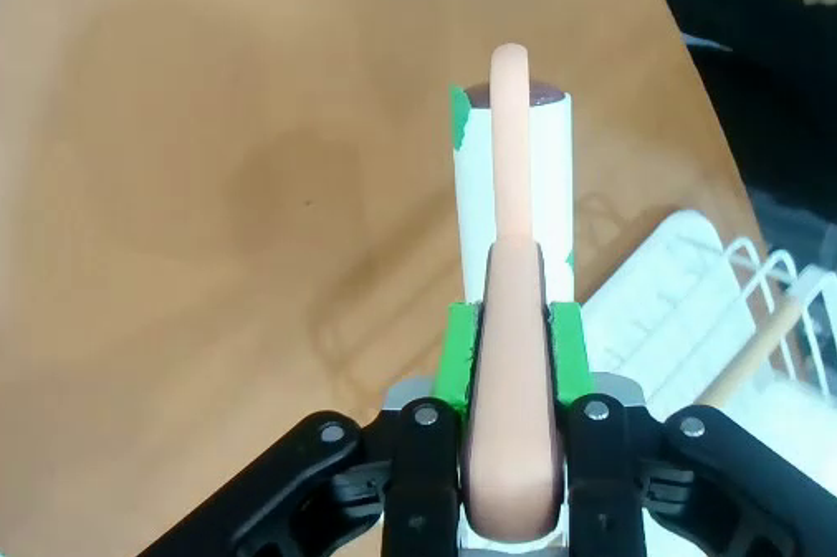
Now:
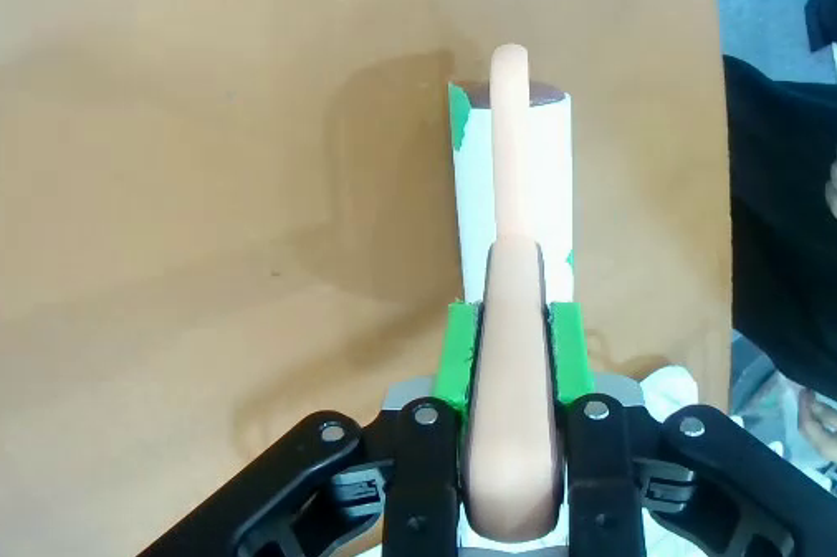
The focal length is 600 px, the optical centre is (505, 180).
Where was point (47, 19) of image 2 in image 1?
[89, 77]
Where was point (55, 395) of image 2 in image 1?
[167, 353]
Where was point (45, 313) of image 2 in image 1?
[145, 288]
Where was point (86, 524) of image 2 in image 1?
[216, 463]
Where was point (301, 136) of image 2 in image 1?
[295, 98]
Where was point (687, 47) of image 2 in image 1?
out of view
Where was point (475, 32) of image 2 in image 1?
out of view
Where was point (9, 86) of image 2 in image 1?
[76, 132]
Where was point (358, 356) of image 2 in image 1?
[393, 258]
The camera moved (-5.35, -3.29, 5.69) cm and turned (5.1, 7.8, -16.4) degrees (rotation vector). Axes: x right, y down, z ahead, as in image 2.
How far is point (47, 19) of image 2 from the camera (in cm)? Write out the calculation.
In image 1: (89, 77)
Lens distortion: too large to triangulate
Depth by eye ≈ 15.5 cm
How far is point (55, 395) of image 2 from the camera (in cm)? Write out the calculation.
In image 1: (167, 353)
Lens distortion: too large to triangulate
Depth by eye ≈ 18.6 cm
